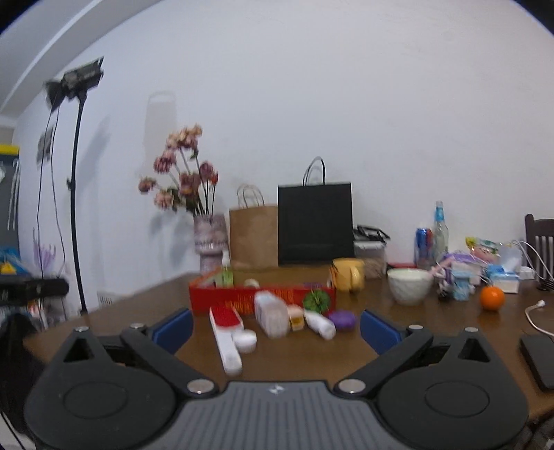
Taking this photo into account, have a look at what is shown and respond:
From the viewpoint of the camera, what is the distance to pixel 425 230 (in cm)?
82.7

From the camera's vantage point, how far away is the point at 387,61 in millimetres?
796

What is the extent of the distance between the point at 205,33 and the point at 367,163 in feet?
3.553

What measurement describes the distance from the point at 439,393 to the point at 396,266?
869mm

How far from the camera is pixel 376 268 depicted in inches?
32.73

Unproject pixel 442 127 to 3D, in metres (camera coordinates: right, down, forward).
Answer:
(0.652, -0.483, 0.787)

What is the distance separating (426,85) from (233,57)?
0.871 m

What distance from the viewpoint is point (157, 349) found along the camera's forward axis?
0.072 metres

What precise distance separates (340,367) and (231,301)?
0.961ft

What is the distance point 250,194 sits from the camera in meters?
1.007

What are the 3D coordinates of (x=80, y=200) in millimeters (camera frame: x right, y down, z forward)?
(-1266, -315, 1280)

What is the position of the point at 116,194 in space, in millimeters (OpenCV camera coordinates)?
(-886, -305, 1191)

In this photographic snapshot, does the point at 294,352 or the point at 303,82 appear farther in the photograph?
the point at 303,82

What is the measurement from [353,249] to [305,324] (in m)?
0.409

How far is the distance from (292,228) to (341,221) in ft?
0.552

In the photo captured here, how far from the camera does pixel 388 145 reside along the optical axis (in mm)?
858

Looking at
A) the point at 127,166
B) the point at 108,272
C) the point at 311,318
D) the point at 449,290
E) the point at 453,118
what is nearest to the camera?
the point at 311,318

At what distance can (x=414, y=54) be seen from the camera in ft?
2.482

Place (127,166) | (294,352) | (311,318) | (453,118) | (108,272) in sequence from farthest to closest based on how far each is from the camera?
1. (108,272)
2. (127,166)
3. (453,118)
4. (311,318)
5. (294,352)

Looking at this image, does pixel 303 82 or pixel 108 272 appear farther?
pixel 108 272

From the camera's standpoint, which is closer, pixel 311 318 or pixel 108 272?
pixel 311 318

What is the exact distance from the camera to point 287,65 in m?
0.902

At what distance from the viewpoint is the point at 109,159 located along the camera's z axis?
1.182 m
